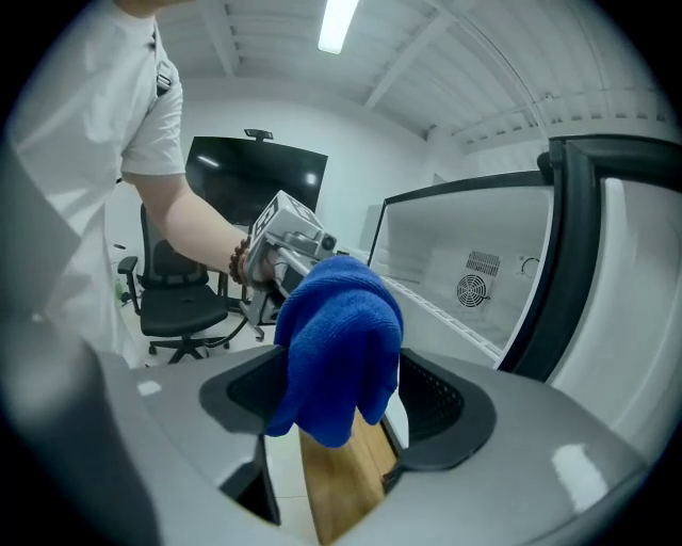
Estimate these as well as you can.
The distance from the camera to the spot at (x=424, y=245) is 47.5 cm.
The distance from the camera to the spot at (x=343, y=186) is 168.0 cm.
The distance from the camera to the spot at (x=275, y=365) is 8.4 cm.
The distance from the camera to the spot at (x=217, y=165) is 102.7 cm.
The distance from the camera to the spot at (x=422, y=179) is 183.2 cm.
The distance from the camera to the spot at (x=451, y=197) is 22.2 cm.
